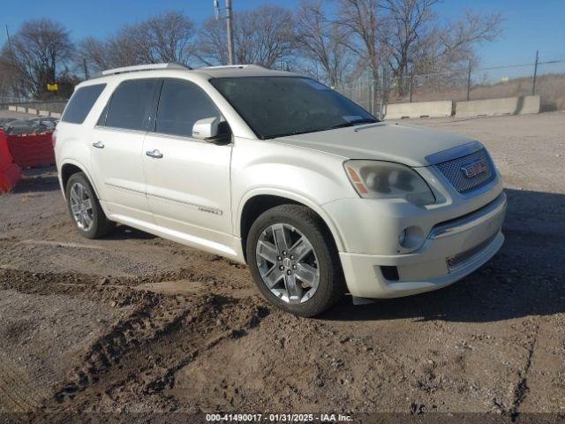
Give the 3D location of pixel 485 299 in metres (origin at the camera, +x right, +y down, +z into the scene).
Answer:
(1.51, 0.66, 3.63)

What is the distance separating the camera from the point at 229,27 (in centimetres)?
1859

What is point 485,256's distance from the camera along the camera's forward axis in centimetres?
346

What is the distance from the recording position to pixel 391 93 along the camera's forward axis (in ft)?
93.2

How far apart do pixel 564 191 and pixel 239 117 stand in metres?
4.96

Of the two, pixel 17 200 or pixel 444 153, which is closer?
pixel 444 153

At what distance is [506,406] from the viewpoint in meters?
2.51

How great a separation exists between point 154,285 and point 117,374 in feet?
4.55

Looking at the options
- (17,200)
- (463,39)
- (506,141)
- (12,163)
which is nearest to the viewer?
(17,200)

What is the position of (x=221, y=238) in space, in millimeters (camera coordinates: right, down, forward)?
(-500, 212, 3965)

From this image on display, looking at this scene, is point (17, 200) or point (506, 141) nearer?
point (17, 200)

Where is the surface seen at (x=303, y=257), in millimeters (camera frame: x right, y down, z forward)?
(144, 315, 3369)

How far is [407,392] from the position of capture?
2666mm

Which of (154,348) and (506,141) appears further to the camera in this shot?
(506,141)

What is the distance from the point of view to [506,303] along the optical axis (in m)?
3.56

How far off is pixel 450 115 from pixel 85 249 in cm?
2286

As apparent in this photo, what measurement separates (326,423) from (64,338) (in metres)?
1.98

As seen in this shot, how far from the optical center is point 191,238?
4.27 metres

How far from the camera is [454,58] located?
37875mm

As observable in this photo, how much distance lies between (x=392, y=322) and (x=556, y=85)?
24388 mm

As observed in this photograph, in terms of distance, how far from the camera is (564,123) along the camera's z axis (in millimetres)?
16266

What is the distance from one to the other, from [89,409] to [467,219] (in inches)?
101

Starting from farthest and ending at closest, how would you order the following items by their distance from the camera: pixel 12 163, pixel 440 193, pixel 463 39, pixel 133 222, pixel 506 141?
pixel 463 39 → pixel 506 141 → pixel 12 163 → pixel 133 222 → pixel 440 193
